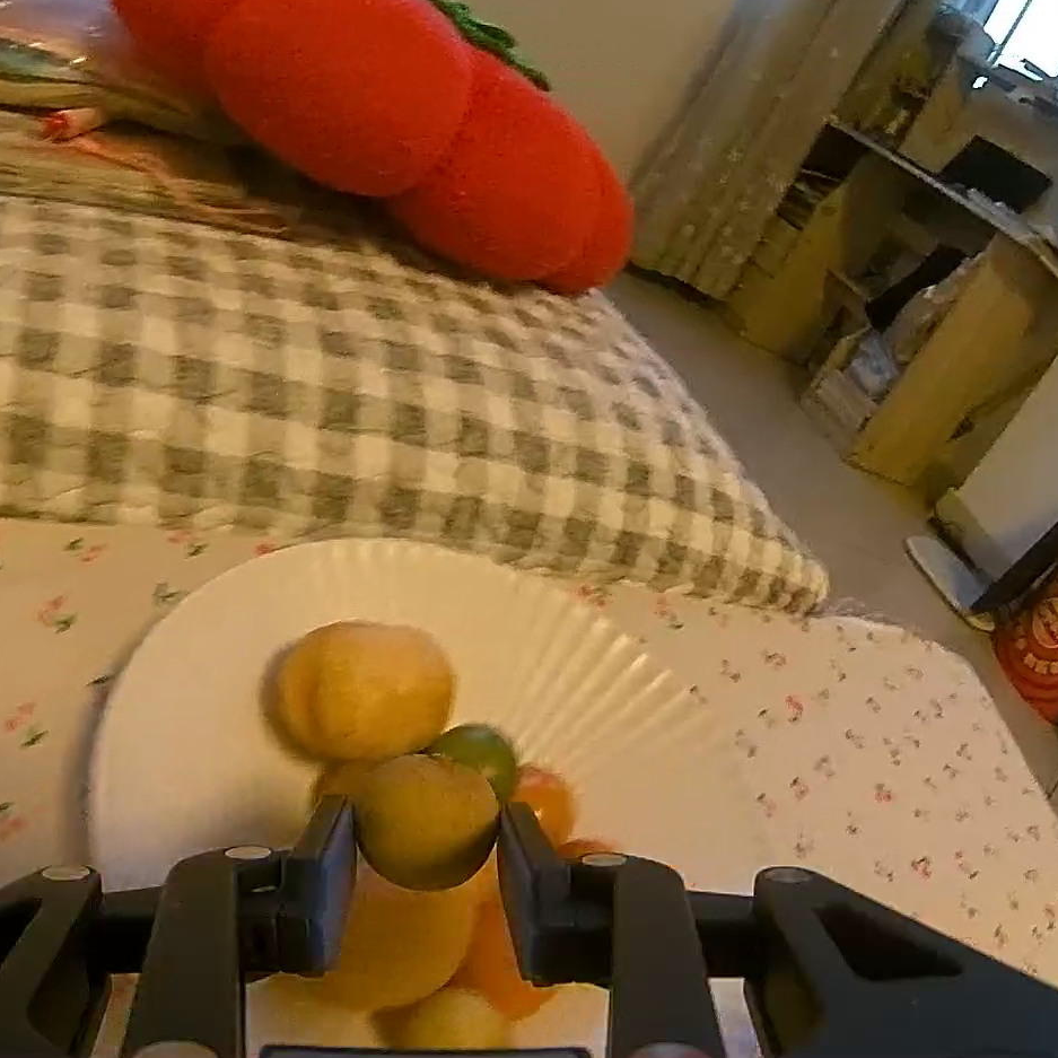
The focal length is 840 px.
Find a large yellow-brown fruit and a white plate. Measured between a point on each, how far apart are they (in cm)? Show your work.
Large yellow-brown fruit: pixel (358, 691), depth ≈ 22.3 cm
White plate: pixel (189, 768), depth ≈ 22.0 cm
Gap across the image ≈ 5.1 cm
Depth gap = 22.3 − 22.0 = 0.3 cm
Straight-line distance = √(gap across the image² + depth gap²) = √(5.1² + 0.3²) = 5.1 cm
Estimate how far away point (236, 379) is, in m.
0.310
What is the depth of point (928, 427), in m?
1.769
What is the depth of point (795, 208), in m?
1.995
